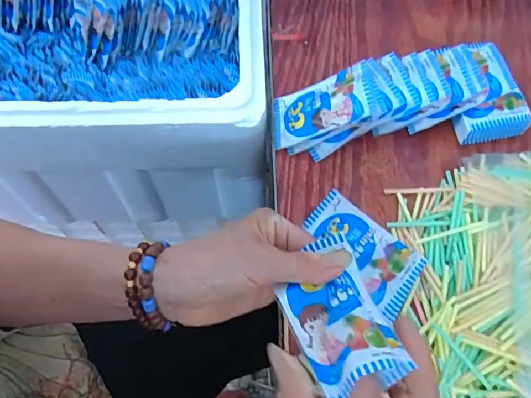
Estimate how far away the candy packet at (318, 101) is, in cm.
43.4
